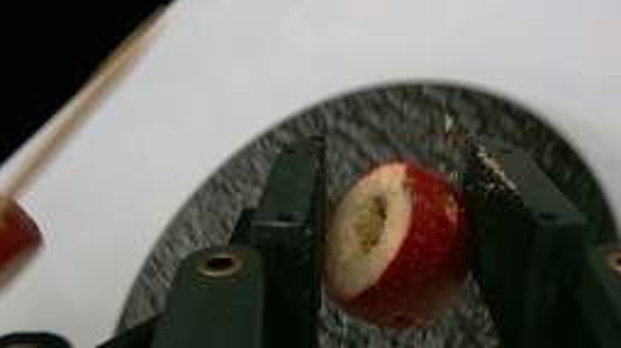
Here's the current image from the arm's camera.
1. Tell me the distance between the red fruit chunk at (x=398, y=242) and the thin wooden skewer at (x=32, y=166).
466 mm.
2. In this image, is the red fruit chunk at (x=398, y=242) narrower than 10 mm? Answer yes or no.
No.
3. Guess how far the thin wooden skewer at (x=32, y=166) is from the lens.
456 mm.
